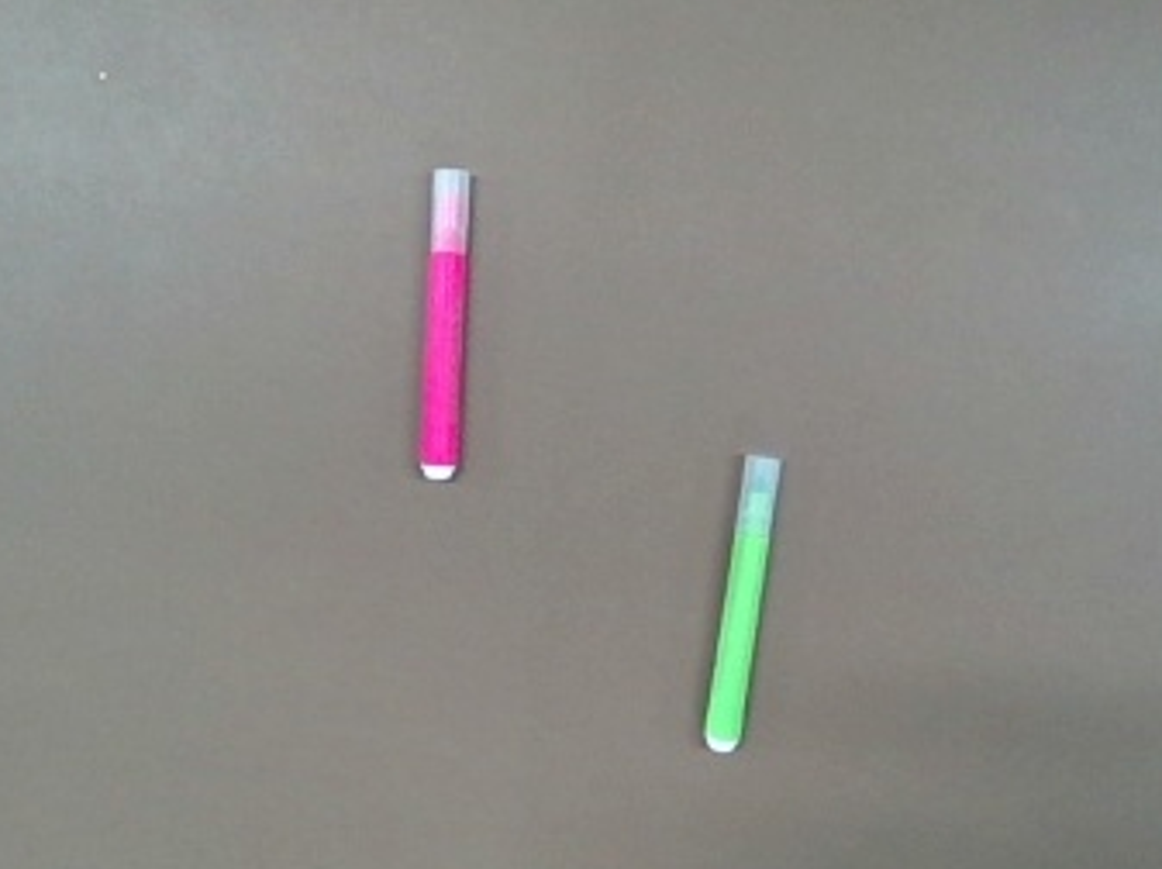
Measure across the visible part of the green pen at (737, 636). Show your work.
Real span ≈ 13.4 cm
Opposite edges: (720, 753), (765, 457)
Span in pixels = sqrt((765 - 720)^2 + (753 - 457)^2) = 299 px
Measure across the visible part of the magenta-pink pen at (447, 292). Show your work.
Real span ≈ 13.3 cm
Opposite edges: (438, 481), (454, 171)
Span in pixels = sqrt((454 - 438)^2 + (481 - 171)^2) = 310 px
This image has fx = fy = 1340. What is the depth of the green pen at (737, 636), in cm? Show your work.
Distance from the camera = focal length * real span / span in pixels = 1340 * 13.4 / 299 = 60.1 cm
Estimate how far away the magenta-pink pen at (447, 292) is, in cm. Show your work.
Distance from the camera = focal length * real span / span in pixels = 1340 * 13.3 / 310 = 57.5 cm
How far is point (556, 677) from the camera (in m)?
0.596
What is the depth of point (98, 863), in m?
0.600
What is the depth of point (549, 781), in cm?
60.0
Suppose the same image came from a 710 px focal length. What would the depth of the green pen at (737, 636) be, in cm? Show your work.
Distance from the camera = focal length * real span / span in pixels = 710 * 13.4 / 299 = 31.8 cm
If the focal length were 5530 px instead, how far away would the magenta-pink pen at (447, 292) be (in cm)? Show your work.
Distance from the camera = focal length * real span / span in pixels = 5530 * 13.3 / 310 = 237.3 cm
